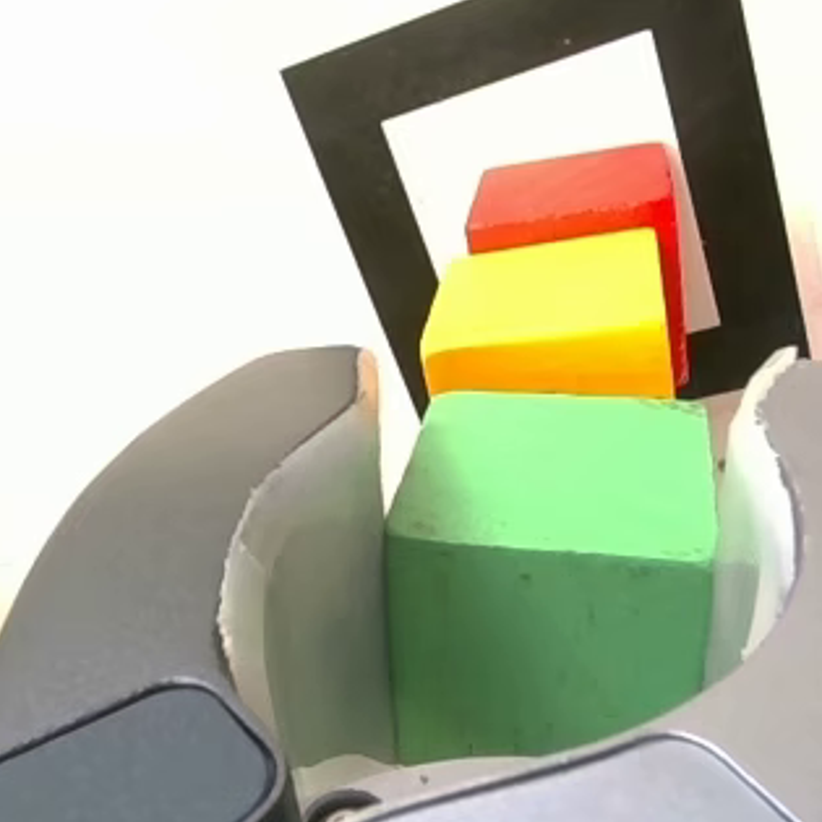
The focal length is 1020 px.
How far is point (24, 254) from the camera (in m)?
0.267
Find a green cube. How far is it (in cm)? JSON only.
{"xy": [578, 622], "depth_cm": 11.1}
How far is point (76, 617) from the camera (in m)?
0.081
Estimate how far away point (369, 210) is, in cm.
24.3
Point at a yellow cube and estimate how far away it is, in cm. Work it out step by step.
Position in the image: (554, 319)
Edge pixels: (431, 311), (664, 311)
Span in pixels = 664 - 431 = 233 px
Real span ≈ 4.0 cm
Depth = focal length × real span / span in pixels = 1020 × 4.0 / 233 = 17.5 cm
